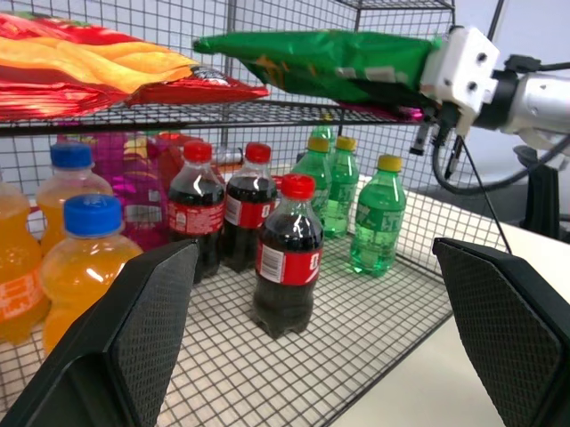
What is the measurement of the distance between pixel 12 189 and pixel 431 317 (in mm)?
423

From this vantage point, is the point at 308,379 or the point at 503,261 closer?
the point at 503,261

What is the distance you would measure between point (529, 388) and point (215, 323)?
1.012 ft

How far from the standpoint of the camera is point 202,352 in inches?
12.04

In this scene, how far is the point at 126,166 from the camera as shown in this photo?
1.439 feet

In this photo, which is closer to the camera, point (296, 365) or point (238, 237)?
point (296, 365)

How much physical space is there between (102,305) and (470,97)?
254 millimetres

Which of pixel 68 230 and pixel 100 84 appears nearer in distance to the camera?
pixel 100 84

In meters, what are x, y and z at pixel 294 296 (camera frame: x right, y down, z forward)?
(0.007, 0.071, 0.313)

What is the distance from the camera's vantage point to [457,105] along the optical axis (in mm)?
242

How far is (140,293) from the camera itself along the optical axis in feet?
0.22

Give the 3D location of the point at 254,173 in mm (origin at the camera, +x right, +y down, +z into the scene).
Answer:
(-35, -48, 387)

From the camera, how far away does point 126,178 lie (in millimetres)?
433

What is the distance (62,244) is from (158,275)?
15.4 cm

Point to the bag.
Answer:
[321, 62]

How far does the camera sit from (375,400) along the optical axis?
0.28 m

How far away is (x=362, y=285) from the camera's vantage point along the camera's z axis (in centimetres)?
43.9

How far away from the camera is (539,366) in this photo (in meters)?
0.06
